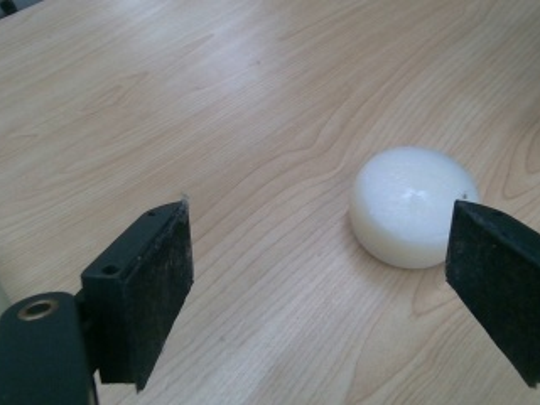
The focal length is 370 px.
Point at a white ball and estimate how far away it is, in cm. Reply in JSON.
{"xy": [412, 183], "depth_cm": 18.7}
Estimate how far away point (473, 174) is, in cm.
23.5
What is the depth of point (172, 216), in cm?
9.0
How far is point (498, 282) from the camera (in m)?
0.080
